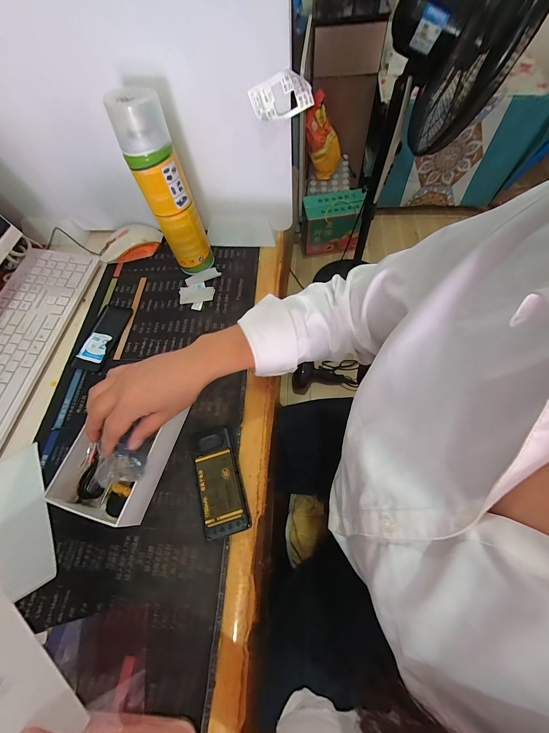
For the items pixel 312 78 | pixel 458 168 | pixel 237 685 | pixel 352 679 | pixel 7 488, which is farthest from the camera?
pixel 458 168

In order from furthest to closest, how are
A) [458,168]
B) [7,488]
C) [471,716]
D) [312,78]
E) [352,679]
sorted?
1. [458,168]
2. [312,78]
3. [352,679]
4. [7,488]
5. [471,716]

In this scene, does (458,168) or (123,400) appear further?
(458,168)

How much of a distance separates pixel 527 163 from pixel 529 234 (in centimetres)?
203.4

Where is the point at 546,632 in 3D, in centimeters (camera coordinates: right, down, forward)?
(13.7, 13.4, 14.3)

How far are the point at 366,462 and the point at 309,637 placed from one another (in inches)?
15.53

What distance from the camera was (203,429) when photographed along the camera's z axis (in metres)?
0.38

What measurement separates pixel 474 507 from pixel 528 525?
29 mm

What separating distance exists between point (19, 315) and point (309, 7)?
1545 mm

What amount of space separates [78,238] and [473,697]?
2.651ft

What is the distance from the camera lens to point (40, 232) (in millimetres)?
571

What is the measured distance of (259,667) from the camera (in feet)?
1.35

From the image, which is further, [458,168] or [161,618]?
[458,168]

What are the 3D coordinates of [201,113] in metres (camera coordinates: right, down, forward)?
(-0.122, -0.426, 0.477)

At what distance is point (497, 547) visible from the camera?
0.566 feet

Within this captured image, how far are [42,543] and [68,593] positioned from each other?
68 millimetres

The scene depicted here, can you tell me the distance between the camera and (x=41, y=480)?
0.37m

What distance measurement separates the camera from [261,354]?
0.34 m

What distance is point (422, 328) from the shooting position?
24.1cm

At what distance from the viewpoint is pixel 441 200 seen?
157.3cm

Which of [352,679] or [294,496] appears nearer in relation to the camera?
[352,679]

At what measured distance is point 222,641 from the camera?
288mm

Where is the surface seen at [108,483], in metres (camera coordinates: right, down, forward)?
(-0.178, 0.125, 0.303)
